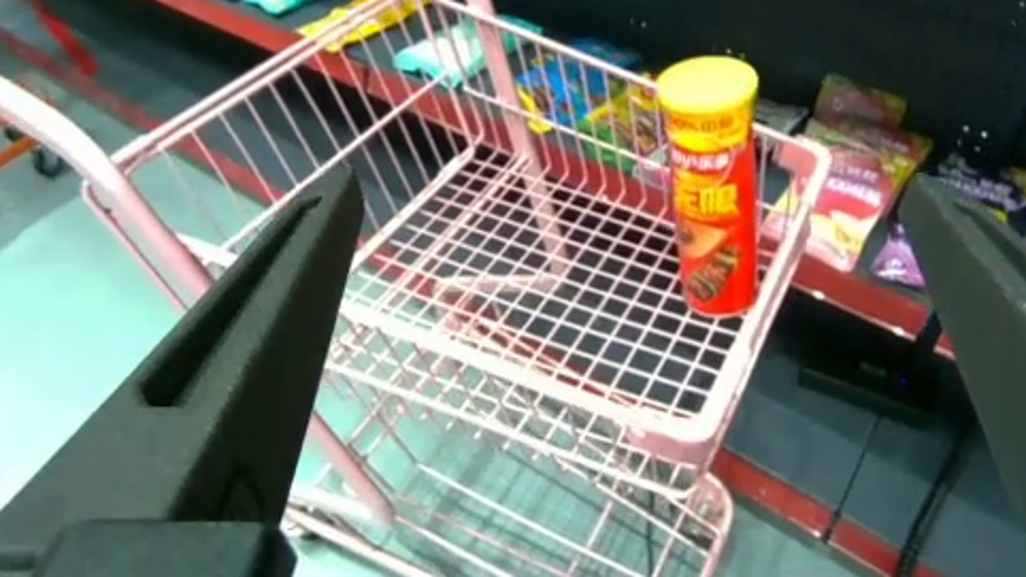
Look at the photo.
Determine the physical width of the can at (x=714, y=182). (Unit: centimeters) 6.1 centimeters.
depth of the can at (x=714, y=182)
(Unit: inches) 19.4 inches.
